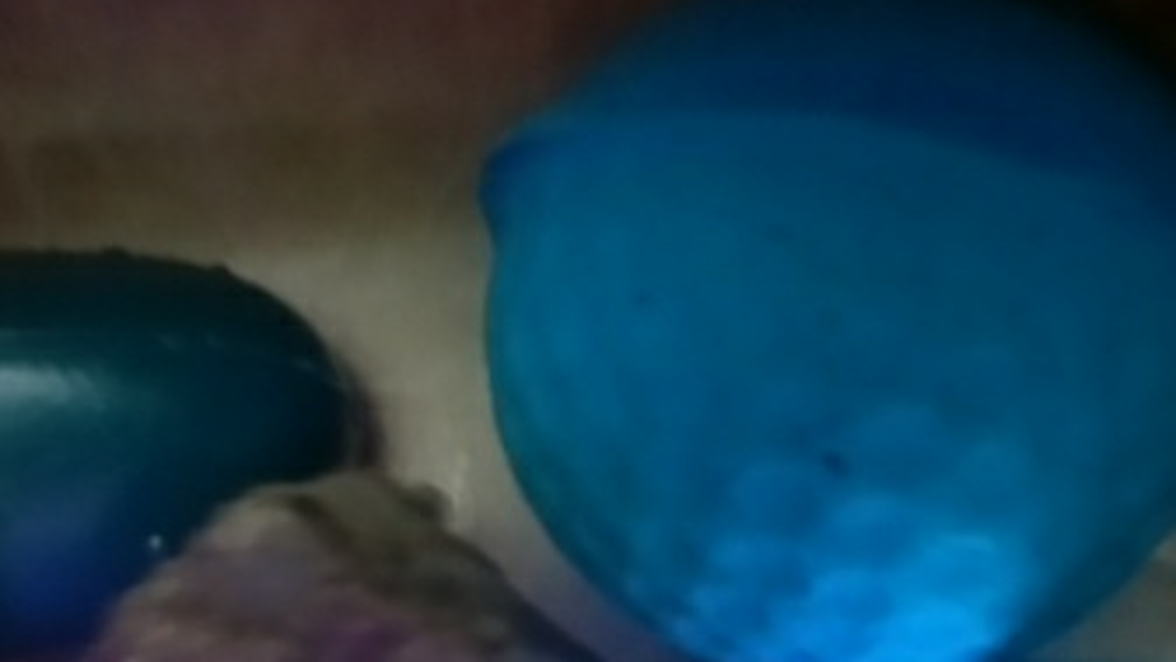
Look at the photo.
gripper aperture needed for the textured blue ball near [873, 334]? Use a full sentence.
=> The textured blue ball near [873, 334] is approximately 3.6 cm in width.
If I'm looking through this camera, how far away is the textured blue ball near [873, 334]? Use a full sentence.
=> The estimated depth of the textured blue ball near [873, 334] from the camera is 5.1 cm.
